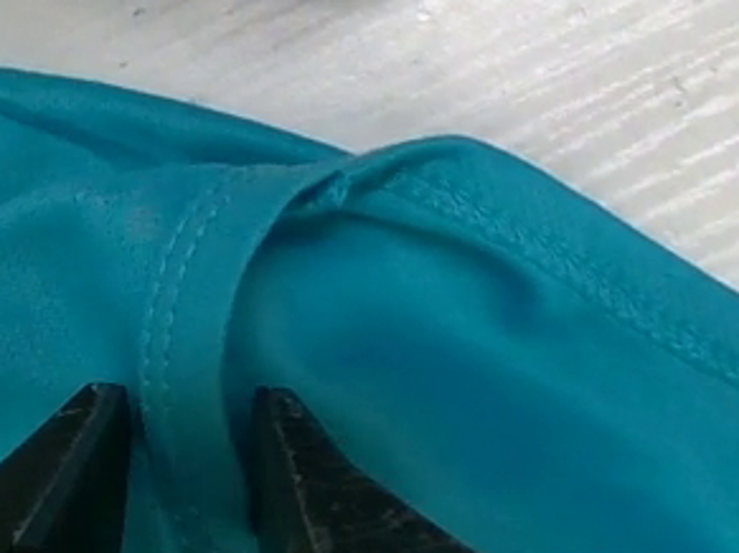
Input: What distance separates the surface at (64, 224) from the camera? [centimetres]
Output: 14.5 cm.
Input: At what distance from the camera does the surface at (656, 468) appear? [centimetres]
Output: 15.8 cm.
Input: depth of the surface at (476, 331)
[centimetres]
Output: 15.7 cm.
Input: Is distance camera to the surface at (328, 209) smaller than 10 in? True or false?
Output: True.
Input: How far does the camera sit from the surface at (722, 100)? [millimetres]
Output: 162 mm.
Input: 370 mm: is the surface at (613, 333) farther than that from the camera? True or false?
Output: False.
